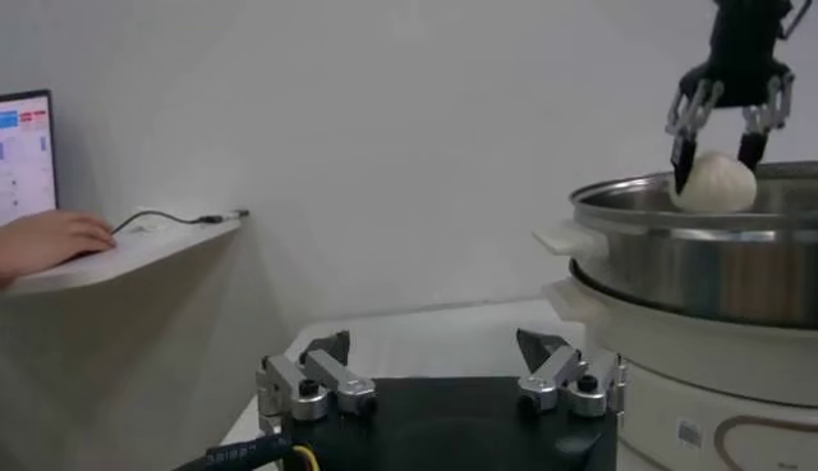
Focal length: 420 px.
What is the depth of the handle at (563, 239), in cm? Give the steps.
Physical span ≈ 6.2 cm
Edge pixels: (534, 239), (606, 239)
Span in pixels = 606 - 534 = 72 px
Depth = focal length × physical span / span in pixels = 420 × 6.2 / 72 = 36.2 cm
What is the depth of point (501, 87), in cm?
68.4
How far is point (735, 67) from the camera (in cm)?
38.8
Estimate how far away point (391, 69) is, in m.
0.687
